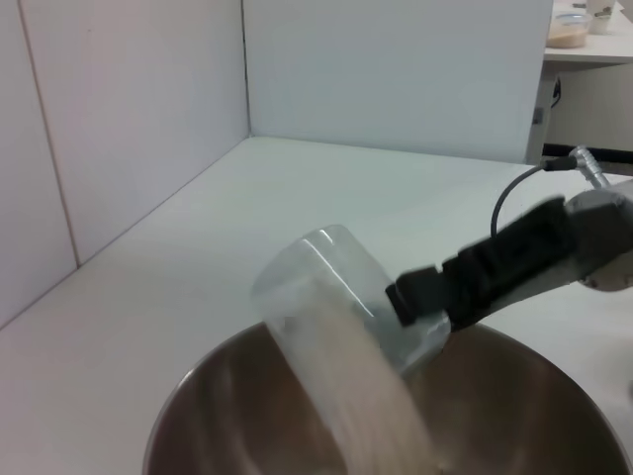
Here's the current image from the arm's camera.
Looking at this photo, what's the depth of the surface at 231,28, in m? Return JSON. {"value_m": 0.811}
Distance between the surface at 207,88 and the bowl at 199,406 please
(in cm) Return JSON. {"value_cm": 52.5}
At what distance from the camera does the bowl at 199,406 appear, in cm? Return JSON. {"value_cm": 33.2}
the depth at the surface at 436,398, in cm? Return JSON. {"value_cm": 38.1}
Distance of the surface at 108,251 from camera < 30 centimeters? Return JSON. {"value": false}
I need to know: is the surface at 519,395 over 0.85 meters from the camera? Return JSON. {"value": false}
